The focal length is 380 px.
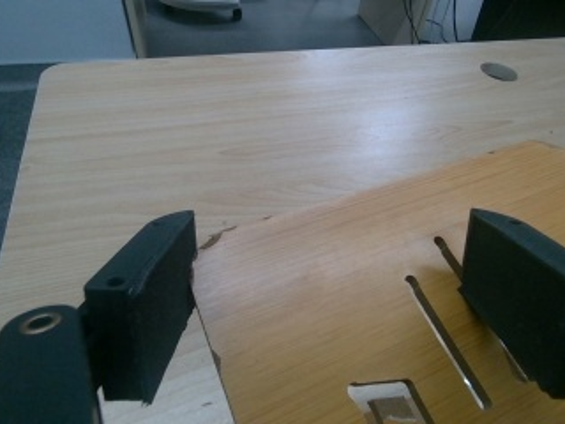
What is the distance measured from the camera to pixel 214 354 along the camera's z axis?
80mm

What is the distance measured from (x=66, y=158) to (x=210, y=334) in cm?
30.4

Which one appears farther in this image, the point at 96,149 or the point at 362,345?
the point at 96,149

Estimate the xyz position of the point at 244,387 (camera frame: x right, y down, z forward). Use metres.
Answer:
(-0.007, 0.035, 0.076)

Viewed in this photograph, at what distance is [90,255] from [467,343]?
250mm

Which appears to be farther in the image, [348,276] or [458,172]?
[458,172]

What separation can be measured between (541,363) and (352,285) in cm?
3.9

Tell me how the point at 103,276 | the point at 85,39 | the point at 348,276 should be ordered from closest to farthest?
the point at 103,276, the point at 348,276, the point at 85,39

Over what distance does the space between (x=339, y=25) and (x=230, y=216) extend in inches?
76.94

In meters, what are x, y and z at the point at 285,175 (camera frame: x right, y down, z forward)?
(0.003, -0.031, 0.331)

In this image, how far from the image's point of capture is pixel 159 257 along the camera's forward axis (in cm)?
7.5

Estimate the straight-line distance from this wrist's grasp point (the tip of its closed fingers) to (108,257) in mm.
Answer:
203

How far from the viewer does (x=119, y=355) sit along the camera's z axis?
0.217 feet

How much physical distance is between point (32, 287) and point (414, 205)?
24.6 centimetres

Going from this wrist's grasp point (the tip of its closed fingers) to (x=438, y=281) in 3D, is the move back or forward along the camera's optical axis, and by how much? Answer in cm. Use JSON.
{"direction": "back", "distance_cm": 2.2}

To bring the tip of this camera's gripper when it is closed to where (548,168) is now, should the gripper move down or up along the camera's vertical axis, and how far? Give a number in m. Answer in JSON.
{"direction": "up", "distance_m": 0.020}

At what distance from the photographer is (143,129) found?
1.176 ft

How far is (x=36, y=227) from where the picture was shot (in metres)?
0.276

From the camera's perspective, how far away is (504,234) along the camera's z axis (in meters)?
0.075

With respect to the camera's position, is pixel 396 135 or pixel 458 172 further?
pixel 396 135

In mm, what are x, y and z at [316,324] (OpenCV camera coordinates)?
(8, 25, 84)

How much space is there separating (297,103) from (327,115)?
1.43 inches

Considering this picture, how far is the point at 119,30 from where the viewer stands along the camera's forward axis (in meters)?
1.365

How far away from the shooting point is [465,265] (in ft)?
0.289

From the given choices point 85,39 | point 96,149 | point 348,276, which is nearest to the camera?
point 348,276

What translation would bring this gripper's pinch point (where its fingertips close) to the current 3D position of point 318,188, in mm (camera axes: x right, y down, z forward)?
(18, -27, 212)

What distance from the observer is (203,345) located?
228 mm
